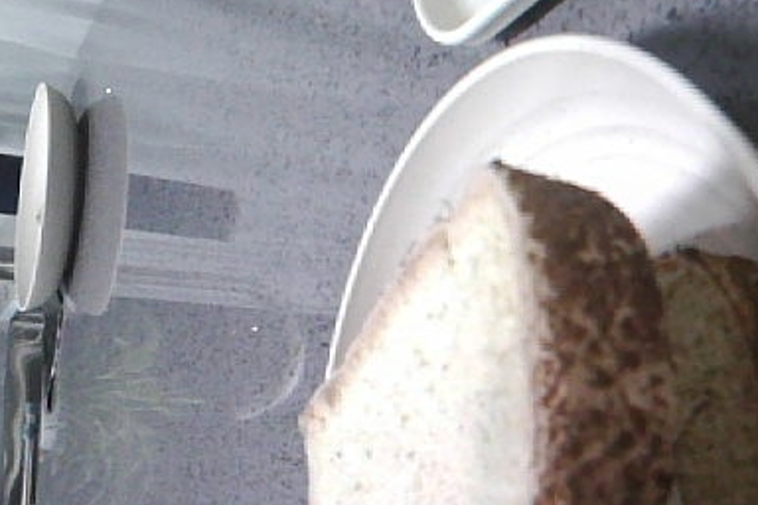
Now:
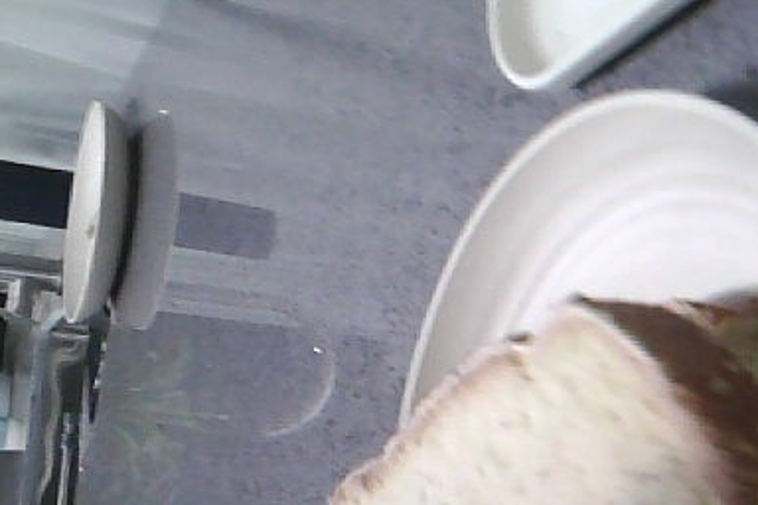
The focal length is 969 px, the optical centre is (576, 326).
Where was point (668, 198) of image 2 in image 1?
[588, 152]
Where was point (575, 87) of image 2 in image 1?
[496, 39]
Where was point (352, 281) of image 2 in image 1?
[288, 256]
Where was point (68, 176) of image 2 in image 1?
[17, 161]
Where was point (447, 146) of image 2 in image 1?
[376, 111]
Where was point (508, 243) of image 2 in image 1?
[430, 207]
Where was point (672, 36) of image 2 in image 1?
out of view
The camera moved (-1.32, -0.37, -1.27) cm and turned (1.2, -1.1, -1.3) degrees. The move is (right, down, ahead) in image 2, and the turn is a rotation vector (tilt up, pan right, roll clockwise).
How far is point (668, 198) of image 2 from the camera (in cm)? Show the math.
Same point in image 1: (588, 152)
Lens distortion: small
Corrected for the turn = (588, 152) rotated by (-1.2, 1.1, 1.3) degrees = (610, 173)
Disparity in x = 610 - 668 = -58 px
Pixels from centre = 610 - 576 = 34 px
Depth = (focal length * move right - pixels from centre * move ahead) / disparity = (969 * (-1.32) - 34 * (-1.27)) / (-58) = (-1279.08 - (-43.18)) / (-58) = -1235.9 / (-58) = 21.3 cm
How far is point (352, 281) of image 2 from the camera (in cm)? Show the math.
Same point in image 1: (288, 256)
Lens distortion: small
Corrected for the turn = (288, 256) rotated by (-1.2, 1.1, 1.3) degrees = (310, 270)
Disparity in x = 310 - 352 = -42 px
Pixels from centre = 310 - 576 = -266 px
Depth = (focal length * move right - pixels from centre * move ahead) / disparity = (969 * (-1.32) - (-266) * (-1.27)) / (-42) = (-1279.08 - 337.82) / (-42) = -1616.9 / (-42) = 38.5 cm
